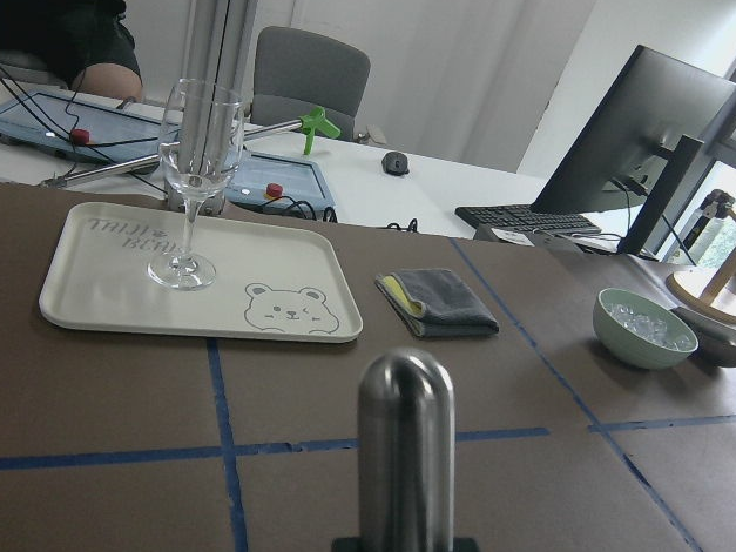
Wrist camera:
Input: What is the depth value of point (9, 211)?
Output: 0.591 m
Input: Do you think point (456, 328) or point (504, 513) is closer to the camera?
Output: point (504, 513)
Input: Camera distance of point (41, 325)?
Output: 0.467 m
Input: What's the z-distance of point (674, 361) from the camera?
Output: 0.679 m
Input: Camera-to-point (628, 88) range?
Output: 0.901 m
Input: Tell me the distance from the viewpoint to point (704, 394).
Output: 0.710 m
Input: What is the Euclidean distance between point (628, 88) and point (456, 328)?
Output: 0.556 m
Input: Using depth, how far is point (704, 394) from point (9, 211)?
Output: 0.866 m
